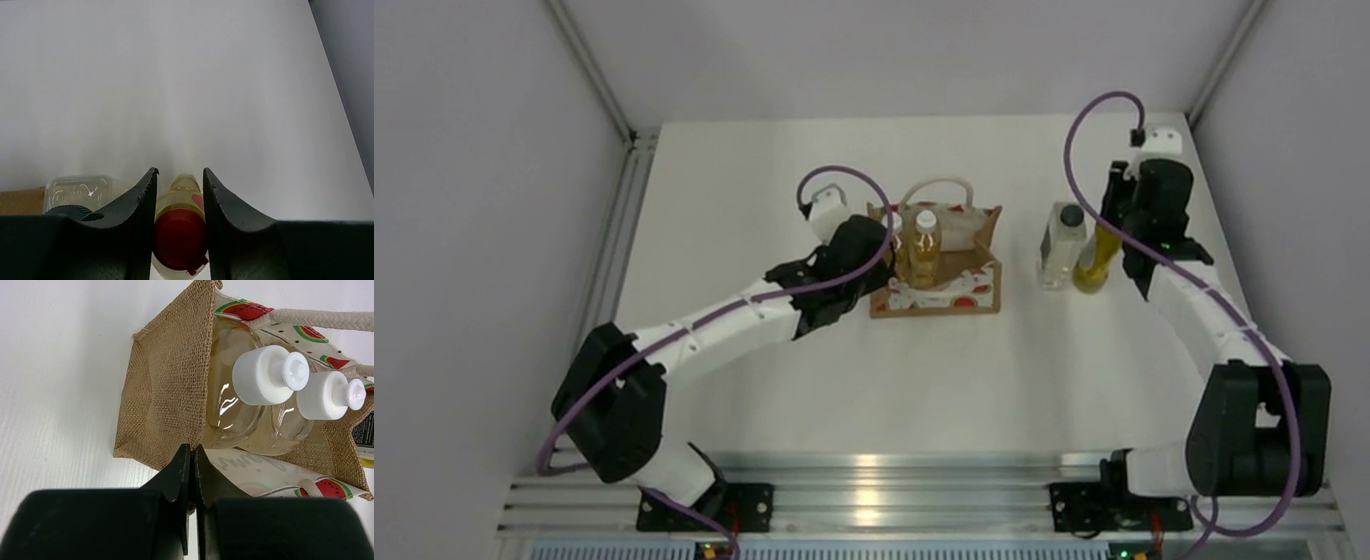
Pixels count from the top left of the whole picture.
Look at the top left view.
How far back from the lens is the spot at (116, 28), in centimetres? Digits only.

38

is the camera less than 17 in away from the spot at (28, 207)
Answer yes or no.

Yes.

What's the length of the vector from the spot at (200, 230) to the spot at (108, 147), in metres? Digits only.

0.25

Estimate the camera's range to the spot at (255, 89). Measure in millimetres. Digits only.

354

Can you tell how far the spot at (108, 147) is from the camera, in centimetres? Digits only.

32

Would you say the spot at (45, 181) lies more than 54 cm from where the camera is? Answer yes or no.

No.

